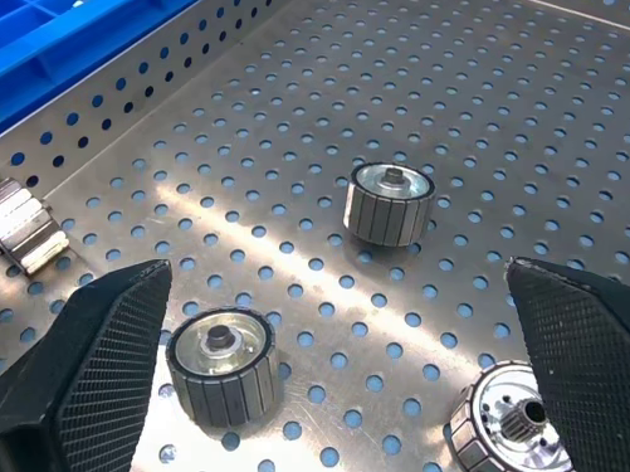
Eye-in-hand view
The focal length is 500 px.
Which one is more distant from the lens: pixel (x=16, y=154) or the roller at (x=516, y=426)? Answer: pixel (x=16, y=154)
